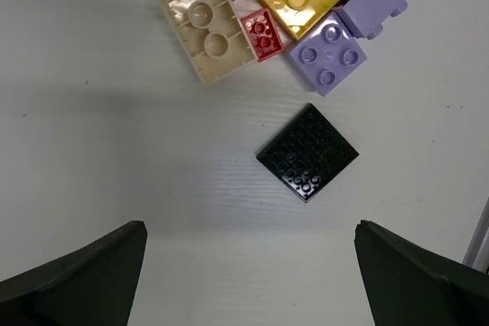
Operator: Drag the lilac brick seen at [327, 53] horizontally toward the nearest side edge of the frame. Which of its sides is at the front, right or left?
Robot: Right
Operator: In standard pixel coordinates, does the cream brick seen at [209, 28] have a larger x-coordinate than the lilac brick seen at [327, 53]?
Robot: No
